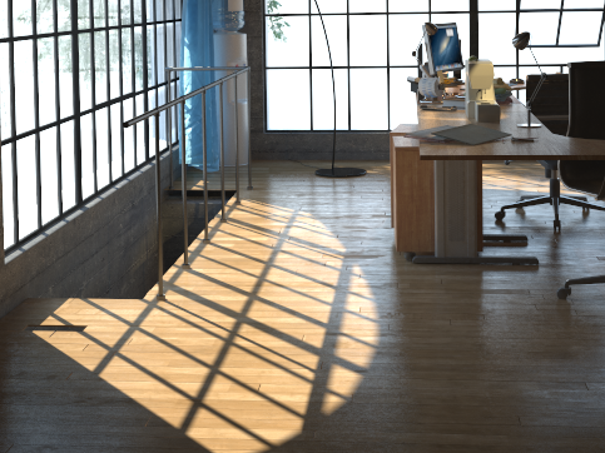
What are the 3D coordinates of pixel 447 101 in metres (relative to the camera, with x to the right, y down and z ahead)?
(0.74, -0.63, 5.57)

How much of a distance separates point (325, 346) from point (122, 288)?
8.56 ft

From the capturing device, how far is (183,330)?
4.48 metres

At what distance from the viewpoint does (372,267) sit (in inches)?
214

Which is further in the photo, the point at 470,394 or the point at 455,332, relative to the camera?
the point at 455,332

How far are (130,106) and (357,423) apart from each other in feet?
49.5

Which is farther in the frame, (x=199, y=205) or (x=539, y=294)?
(x=199, y=205)

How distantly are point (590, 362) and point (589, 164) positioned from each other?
3.69 feet

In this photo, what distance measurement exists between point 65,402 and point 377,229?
9.34ft

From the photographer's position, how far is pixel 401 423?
3.53 m

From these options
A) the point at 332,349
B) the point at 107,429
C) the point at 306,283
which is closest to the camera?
the point at 107,429

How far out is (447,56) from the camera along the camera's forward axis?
6898mm

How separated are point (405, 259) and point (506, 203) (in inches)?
63.5

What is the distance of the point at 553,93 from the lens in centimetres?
616

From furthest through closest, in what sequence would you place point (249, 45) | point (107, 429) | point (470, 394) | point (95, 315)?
point (249, 45) > point (95, 315) > point (470, 394) > point (107, 429)

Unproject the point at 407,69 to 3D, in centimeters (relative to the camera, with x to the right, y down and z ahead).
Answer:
(213, -316, 2216)

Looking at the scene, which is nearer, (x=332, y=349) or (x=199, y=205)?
(x=332, y=349)

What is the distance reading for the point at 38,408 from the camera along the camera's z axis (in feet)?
12.1

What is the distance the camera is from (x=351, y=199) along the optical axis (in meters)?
7.17

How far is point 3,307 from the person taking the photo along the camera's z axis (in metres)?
4.71

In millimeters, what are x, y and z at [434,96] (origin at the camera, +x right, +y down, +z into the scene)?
(695, -681, 5814)

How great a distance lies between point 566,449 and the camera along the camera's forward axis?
332cm

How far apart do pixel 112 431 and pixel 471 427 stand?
109 centimetres
